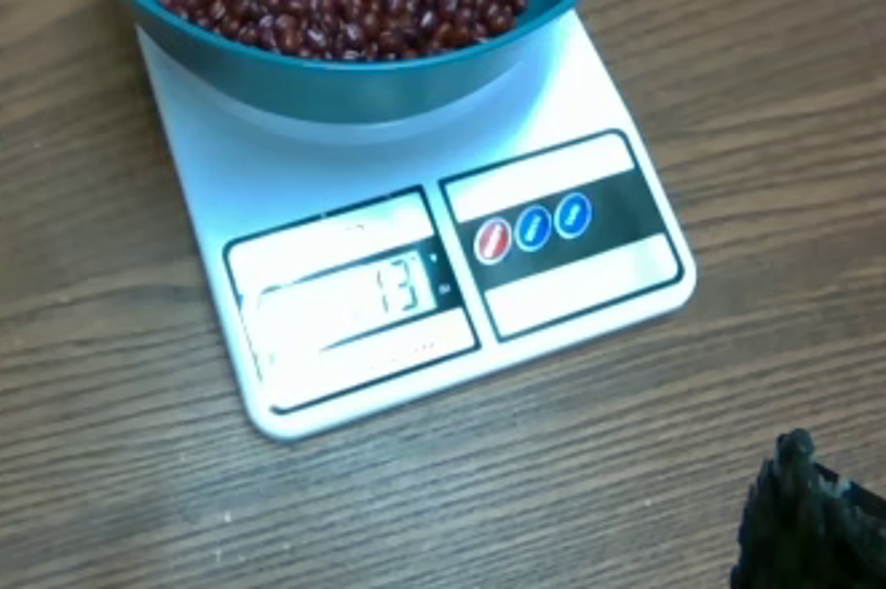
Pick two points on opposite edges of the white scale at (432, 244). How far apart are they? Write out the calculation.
Physical size ≈ 15.0 cm
Edge pixels: (198, 241), (626, 113)
Size in pixels = √((626 − 198)² + (241 − 113)²) = 447 px
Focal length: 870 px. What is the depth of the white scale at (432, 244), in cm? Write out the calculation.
Distance = focal length × physical size ÷ size in pixels = 870 × 15.0 ÷ 447 = 29.2 cm
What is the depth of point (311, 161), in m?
0.284
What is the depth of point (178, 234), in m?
0.295
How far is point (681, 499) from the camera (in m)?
0.267
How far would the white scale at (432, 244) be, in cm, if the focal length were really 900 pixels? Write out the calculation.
Distance = focal length × physical size ÷ size in pixels = 900 × 15.0 ÷ 447 = 30.2 cm
